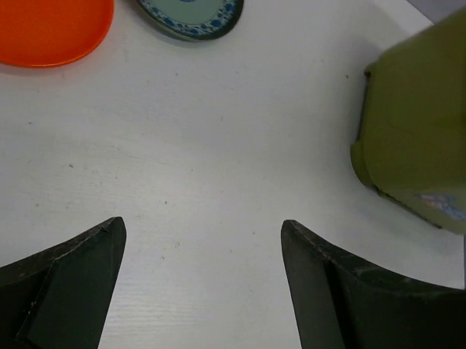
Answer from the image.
Is the plastic bin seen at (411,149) located on the left relative to the gripper in this image? True or false? Answer: false
What's the fingertip-to-target distance if the target is the orange plate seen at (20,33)? Answer: Around 24.0 cm, I'd say.
